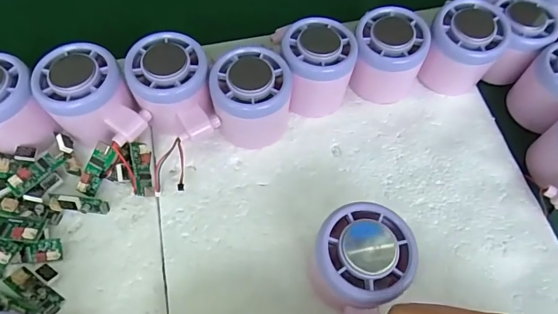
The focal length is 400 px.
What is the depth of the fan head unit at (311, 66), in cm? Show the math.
Edge pixels: (314, 17), (314, 117)
Real size ~ 7.7 cm
Apparent size = 117 - 17 = 100 px
Distance from the camera = focal length * real size / apparent size = 400 * 7.7 / 100 = 30.8 cm
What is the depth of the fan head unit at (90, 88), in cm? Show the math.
Edge pixels: (43, 56), (116, 132)
Real size ~ 7.3 cm
Apparent size = sqrt((116 - 43)**2 + (132 - 56)**2) = 105 px
Distance from the camera = focal length * real size / apparent size = 400 * 7.3 / 105 = 27.8 cm
